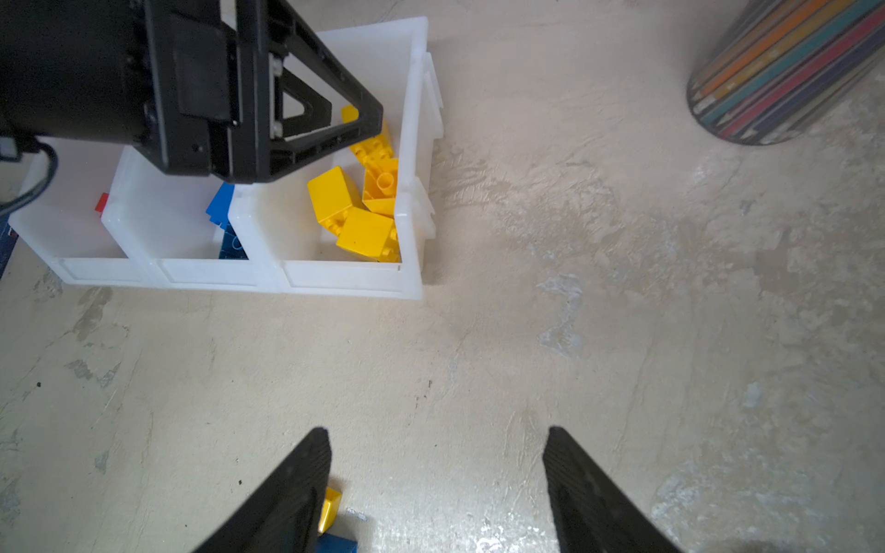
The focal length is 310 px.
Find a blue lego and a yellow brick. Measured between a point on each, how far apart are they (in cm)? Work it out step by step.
Blue lego: pixel (216, 210), depth ≈ 29.8 cm
Yellow brick: pixel (333, 191), depth ≈ 25.3 cm
Gap in the image plane ≈ 12.7 cm
Depth gap = 29.8 - 25.3 = 4.5 cm
Straight-line distance = √(gap in the image plane² + depth gap²) = √(12.7² + 4.5²) = 13.5 cm
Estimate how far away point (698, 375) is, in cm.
20.2
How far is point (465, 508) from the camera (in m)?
0.212
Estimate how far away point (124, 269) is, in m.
0.277
